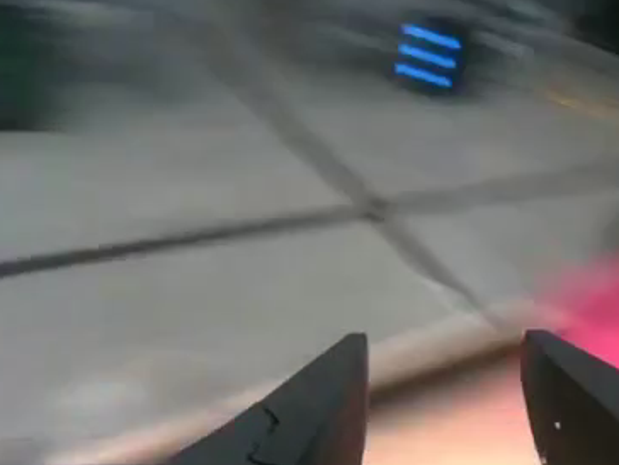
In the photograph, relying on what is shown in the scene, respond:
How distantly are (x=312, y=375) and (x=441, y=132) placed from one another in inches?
130.27

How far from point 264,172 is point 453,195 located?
87.9cm

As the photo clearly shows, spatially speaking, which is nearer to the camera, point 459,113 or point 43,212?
point 43,212

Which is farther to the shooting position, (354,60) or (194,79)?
(354,60)

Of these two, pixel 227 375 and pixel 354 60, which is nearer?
pixel 227 375

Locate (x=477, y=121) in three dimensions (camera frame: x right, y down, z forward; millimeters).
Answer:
(1085, -718, 3477)

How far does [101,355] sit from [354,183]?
136.0 centimetres

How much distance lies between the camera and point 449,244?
2194 mm

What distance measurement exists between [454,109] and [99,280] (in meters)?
2.58

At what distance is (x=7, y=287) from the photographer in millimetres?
1764

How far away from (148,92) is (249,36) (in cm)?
125.2

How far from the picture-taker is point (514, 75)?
4451mm

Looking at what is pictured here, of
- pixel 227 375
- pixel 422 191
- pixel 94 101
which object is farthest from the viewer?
pixel 94 101

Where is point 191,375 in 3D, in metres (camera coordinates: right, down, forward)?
(-0.309, 0.383, 1.526)

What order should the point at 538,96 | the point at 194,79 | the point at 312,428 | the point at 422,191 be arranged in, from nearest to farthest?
1. the point at 312,428
2. the point at 422,191
3. the point at 194,79
4. the point at 538,96

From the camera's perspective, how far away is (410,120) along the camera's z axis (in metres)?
3.33

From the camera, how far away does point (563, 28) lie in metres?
4.49

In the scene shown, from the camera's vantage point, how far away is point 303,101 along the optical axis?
10.922 feet

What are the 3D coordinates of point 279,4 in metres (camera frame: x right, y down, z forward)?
(-0.189, -1.590, 4.003)

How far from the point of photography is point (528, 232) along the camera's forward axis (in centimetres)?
233.8

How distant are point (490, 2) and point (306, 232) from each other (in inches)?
114.84

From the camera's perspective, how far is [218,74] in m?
3.50

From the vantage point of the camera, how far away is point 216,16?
4.04 meters
